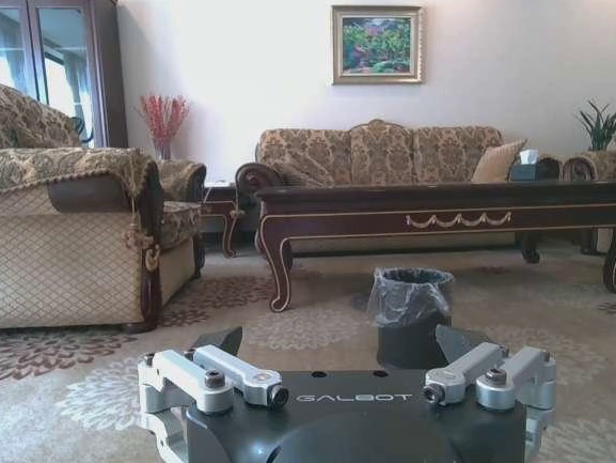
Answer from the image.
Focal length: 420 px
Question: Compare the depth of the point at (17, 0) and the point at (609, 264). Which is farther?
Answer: the point at (17, 0)

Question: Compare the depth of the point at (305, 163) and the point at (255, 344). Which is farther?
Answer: the point at (305, 163)

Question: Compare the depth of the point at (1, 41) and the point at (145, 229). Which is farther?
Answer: the point at (1, 41)

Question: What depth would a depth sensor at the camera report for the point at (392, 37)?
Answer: 3.60 m

